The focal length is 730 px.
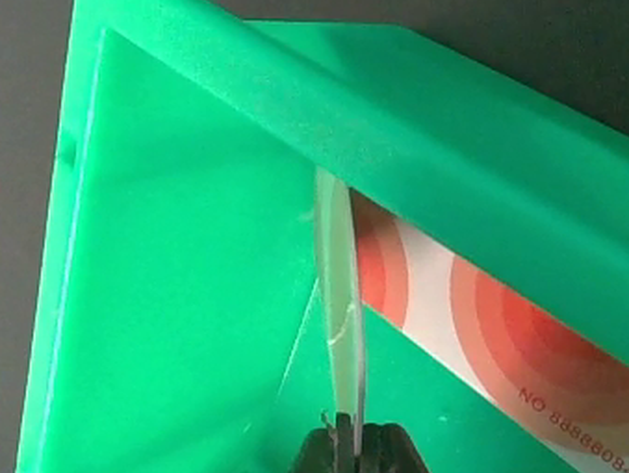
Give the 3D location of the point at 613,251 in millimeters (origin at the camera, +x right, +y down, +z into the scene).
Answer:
(27, 1, 64)

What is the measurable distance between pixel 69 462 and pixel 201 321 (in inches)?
1.66

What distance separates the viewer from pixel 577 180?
0.314 ft

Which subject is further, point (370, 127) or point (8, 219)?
point (8, 219)

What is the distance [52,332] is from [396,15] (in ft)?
0.33

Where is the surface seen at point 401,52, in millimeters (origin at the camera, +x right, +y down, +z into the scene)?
(16, -35, 135)

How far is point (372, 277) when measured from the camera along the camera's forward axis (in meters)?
0.16

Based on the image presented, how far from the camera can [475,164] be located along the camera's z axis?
72mm

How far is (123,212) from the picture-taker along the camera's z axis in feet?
0.44

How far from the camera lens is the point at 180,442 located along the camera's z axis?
7.58 inches

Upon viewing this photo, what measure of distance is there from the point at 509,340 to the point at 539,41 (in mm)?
61

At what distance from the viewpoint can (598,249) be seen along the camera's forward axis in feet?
0.21

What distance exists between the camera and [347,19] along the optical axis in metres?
0.18

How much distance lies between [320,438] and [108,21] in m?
0.07

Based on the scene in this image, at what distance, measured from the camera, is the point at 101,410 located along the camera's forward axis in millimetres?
162

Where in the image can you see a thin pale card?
[342, 301]

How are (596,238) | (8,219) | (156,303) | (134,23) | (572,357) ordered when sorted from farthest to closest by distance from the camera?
(8,219) → (156,303) → (572,357) → (134,23) → (596,238)
